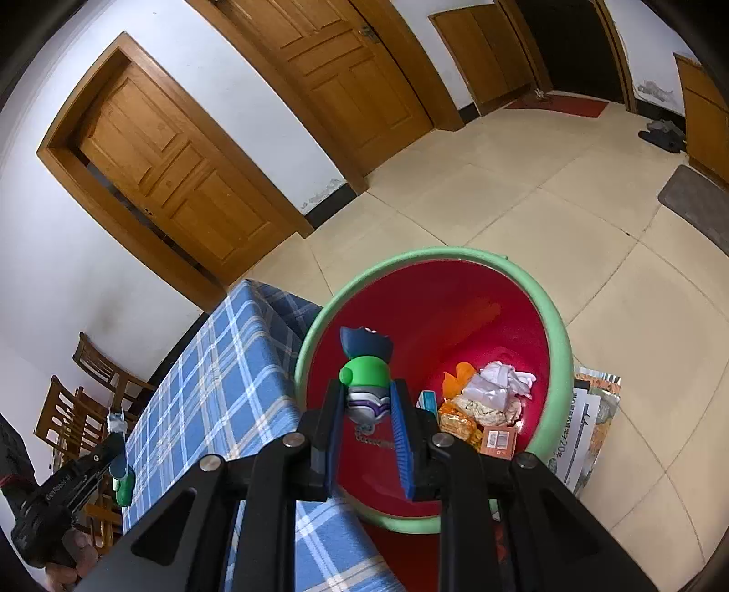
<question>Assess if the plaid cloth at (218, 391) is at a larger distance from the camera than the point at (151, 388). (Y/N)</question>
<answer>N</answer>
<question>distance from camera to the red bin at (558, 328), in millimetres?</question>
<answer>143 mm</answer>
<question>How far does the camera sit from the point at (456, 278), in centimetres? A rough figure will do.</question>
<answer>26 cm</answer>
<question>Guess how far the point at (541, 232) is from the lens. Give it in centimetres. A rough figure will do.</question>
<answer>82 cm</answer>
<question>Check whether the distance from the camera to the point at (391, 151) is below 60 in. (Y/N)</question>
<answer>N</answer>
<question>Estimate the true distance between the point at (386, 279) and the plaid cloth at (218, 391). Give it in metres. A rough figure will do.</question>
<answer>0.24 m</answer>
